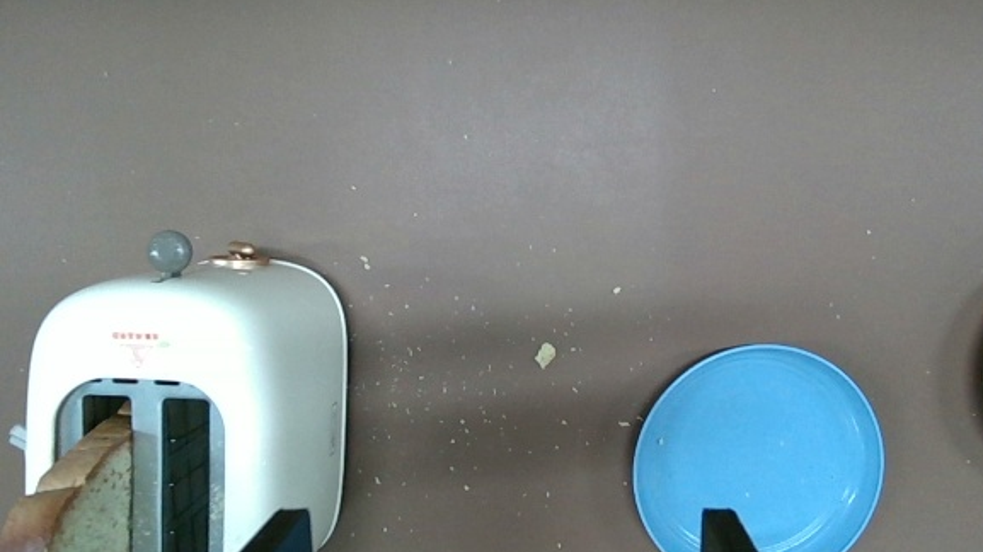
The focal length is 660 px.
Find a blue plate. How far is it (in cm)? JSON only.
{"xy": [762, 431], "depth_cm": 52.6}
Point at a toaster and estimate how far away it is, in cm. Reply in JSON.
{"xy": [222, 355], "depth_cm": 34.8}
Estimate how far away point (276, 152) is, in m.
0.496
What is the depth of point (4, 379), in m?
0.501
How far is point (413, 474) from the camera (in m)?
0.523
